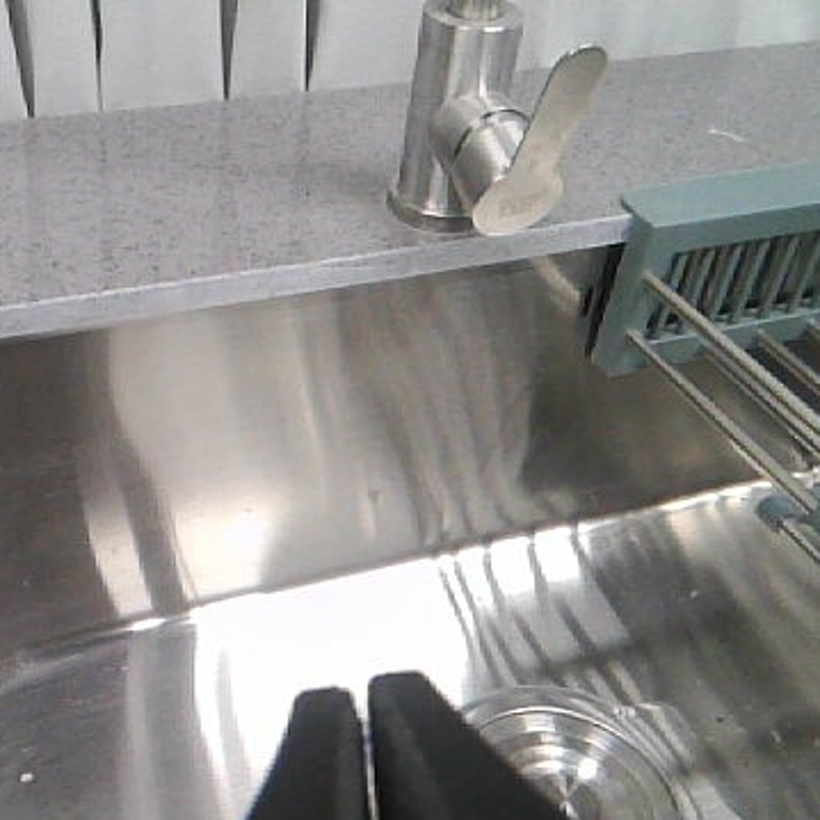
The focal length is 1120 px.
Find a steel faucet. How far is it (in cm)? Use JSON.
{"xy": [480, 161], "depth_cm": 45.8}
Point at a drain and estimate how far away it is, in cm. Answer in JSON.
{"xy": [560, 736], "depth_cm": 54.8}
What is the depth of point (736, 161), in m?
0.608
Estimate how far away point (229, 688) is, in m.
0.548
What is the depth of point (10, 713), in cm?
52.3
